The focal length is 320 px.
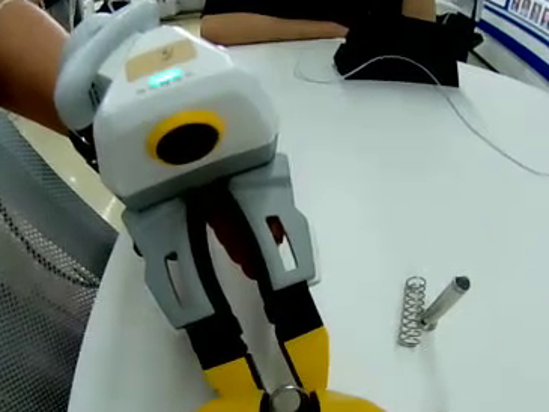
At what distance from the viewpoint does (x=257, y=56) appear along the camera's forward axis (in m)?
0.531

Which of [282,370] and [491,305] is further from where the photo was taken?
[491,305]

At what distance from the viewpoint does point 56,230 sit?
0.215 metres

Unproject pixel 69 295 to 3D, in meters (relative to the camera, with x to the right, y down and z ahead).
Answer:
(-0.190, 0.076, 0.240)

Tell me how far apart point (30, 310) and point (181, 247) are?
0.176 m

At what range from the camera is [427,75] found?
46.9 centimetres

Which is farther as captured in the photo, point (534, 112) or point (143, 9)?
point (534, 112)

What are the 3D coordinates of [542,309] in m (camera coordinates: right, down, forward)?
(0.237, 0.084, 0.195)

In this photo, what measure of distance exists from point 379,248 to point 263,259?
13.7 cm

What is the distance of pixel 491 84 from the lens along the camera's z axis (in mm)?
522

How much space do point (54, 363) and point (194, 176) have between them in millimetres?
213

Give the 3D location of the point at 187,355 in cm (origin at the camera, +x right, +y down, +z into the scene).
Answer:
(-5.9, 9.7, 18.6)

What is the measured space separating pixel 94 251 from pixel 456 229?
0.325 m

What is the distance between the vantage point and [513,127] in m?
0.404

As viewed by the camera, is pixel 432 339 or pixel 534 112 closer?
pixel 432 339

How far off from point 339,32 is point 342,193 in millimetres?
497

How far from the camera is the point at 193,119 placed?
0.098 meters

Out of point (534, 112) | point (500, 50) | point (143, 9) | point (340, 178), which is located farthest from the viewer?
point (500, 50)

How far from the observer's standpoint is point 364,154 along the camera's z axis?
327mm

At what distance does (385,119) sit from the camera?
0.380m

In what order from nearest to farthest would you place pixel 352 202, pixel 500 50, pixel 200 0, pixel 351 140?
pixel 352 202
pixel 351 140
pixel 500 50
pixel 200 0

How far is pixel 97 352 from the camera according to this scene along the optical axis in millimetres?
184

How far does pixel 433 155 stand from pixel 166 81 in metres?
0.324
